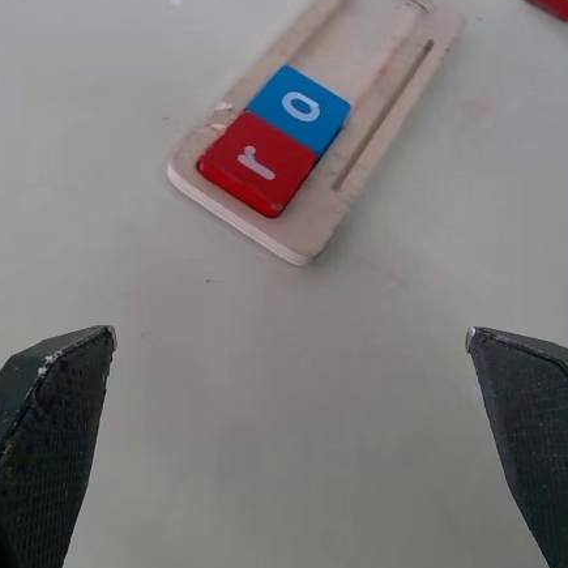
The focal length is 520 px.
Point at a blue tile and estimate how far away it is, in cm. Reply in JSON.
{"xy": [293, 102], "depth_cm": 19.0}
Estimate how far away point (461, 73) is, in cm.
22.6
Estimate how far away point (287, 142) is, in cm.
18.1
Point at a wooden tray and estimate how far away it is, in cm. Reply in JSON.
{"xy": [374, 47], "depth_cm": 22.0}
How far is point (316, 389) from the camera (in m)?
0.148
